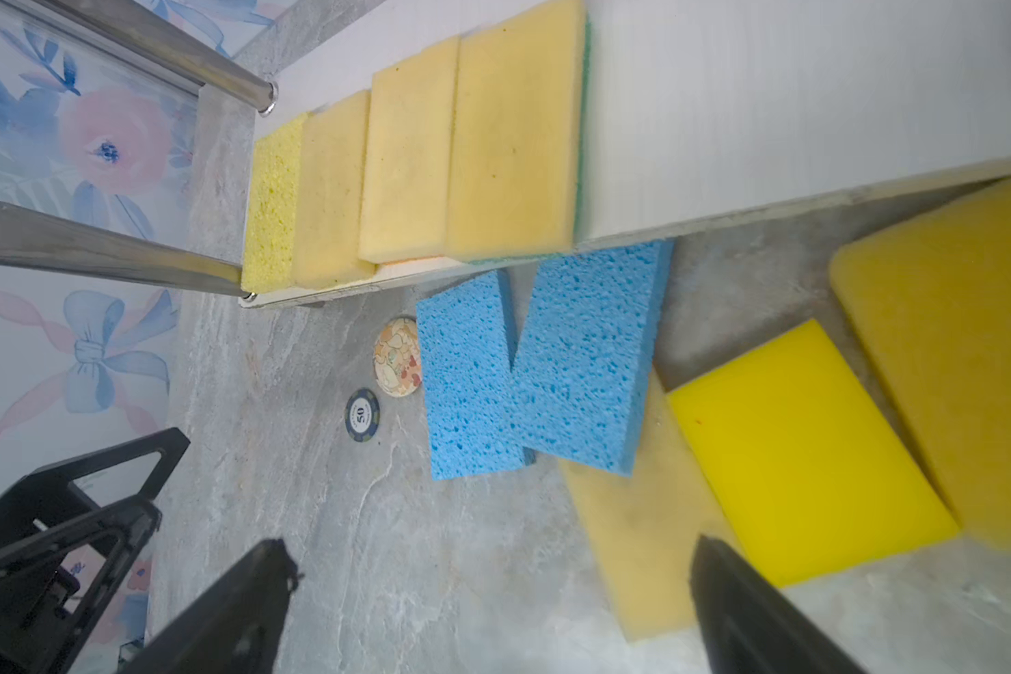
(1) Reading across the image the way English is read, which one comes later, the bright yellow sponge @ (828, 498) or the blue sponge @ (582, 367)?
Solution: the bright yellow sponge
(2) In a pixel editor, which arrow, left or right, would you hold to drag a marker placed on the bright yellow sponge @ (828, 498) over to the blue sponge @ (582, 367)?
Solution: left
